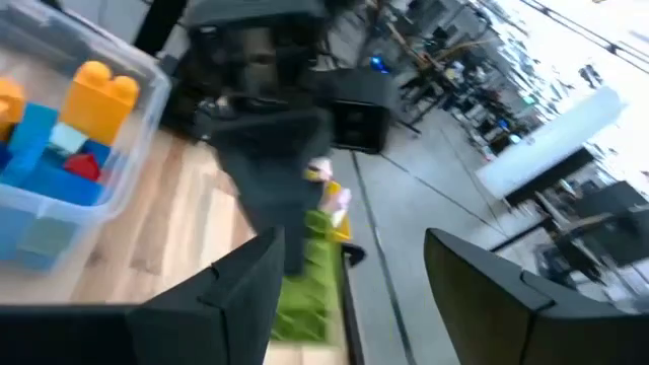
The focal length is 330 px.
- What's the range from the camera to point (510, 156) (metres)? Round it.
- 5.31 m.
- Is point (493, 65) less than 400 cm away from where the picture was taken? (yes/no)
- No.
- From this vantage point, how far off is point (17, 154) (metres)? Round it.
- 0.33 m.
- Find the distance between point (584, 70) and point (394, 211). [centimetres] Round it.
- 404 cm.
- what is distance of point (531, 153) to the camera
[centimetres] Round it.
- 514 cm.
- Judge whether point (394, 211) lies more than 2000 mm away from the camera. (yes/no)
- Yes.
